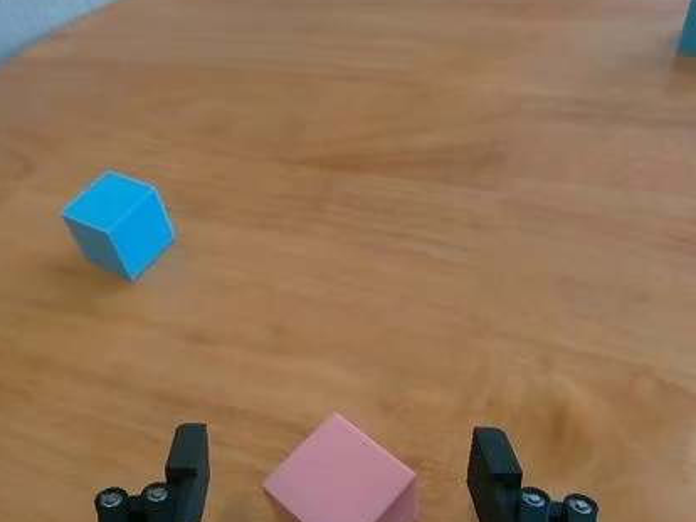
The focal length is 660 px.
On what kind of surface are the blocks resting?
A wooden surface
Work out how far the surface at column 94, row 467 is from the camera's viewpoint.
I'd estimate 219mm.
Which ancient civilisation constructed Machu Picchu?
The Inca civilisation
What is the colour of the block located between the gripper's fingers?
Pink
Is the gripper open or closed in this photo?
Open
